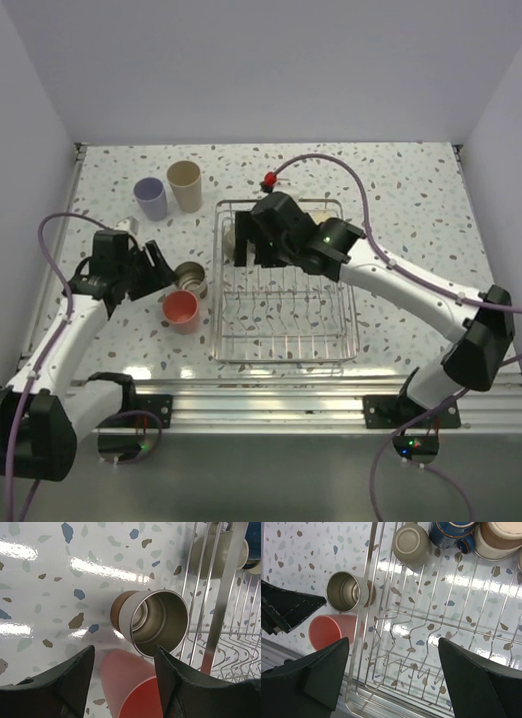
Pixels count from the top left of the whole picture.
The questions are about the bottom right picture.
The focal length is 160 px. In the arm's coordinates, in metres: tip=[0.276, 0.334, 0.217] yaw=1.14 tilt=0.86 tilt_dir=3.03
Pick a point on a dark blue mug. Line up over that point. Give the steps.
Dark blue mug: pixel (448, 532)
Spot straight below the gripper: (427, 624)
Error right in the image ≈ 0.044 m
Error up in the image ≈ 0.137 m
Image right, in the arm's axes = (cos(yaw), sin(yaw)) = (cos(1.14), sin(1.14)) = (0.418, 0.909)
Image up, in the arm's axes = (-sin(yaw), cos(yaw)) = (-0.909, 0.418)
Move = error right · image right + error up · image up = 0.044 · (0.418, 0.909) + 0.137 · (-0.909, 0.418) = (-0.106, 0.097) m
Target = tip + move = (0.276, 0.334) + (-0.106, 0.097) = (0.170, 0.431) m
Distance to move = √((-0.106)² + 0.097²) = 0.144 m
Already lined up (within 0.02 m)? 0.144 ≥ 0.02, so no
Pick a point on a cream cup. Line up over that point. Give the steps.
Cream cup: pixel (497, 538)
Spot straight below the gripper: (427, 624)
Error right in the image ≈ 0.102 m
Error up in the image ≈ 0.118 m
Image right, in the arm's axes = (cos(yaw), sin(yaw)) = (cos(1.14), sin(1.14)) = (0.418, 0.909)
Image up, in the arm's axes = (-sin(yaw), cos(yaw)) = (-0.909, 0.418)
Move = error right · image right + error up · image up = 0.102 · (0.418, 0.909) + 0.118 · (-0.909, 0.418) = (-0.065, 0.142) m
Target = tip + move = (0.276, 0.334) + (-0.065, 0.142) = (0.211, 0.476) m
Distance to move = √((-0.065)² + 0.142²) = 0.156 m
Already lined up (within 0.02 m)? 0.156 ≥ 0.02, so no
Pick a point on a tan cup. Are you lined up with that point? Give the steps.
Tan cup: pixel (412, 544)
Spot straight below the gripper: (427, 624)
Error right in the image ≈ -0.011 m
Error up in the image ≈ 0.131 m
Image right, in the arm's axes = (cos(yaw), sin(yaw)) = (cos(1.14), sin(1.14)) = (0.418, 0.909)
Image up, in the arm's axes = (-sin(yaw), cos(yaw)) = (-0.909, 0.418)
Move = error right · image right + error up · image up = -0.011 · (0.418, 0.909) + 0.131 · (-0.909, 0.418) = (-0.124, 0.045) m
Target = tip + move = (0.276, 0.334) + (-0.124, 0.045) = (0.152, 0.379) m
Distance to move = √((-0.124)² + 0.045²) = 0.132 m
Lined up (within 0.02 m)? 0.132 ≥ 0.02, so no
